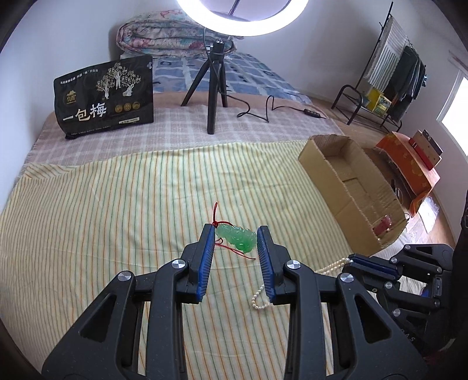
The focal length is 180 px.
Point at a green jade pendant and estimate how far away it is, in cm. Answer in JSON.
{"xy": [242, 239], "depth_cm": 13.1}
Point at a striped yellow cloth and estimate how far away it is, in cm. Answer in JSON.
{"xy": [132, 226], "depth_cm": 20.7}
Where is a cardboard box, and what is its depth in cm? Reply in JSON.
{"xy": [358, 195], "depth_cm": 34.2}
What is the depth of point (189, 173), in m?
0.284
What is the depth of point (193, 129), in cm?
36.7
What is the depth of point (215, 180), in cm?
28.6
